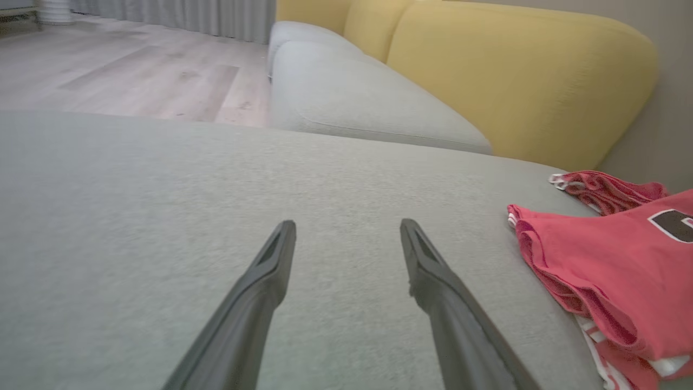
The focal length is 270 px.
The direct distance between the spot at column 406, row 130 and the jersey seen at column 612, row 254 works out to 45.1 cm.
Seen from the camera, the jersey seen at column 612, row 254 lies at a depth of 22.5 cm.
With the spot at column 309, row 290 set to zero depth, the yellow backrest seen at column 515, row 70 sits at 53.9 cm.
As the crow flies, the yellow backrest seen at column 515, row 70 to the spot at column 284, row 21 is 212.3 cm.
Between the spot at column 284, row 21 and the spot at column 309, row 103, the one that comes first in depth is the spot at column 309, row 103.
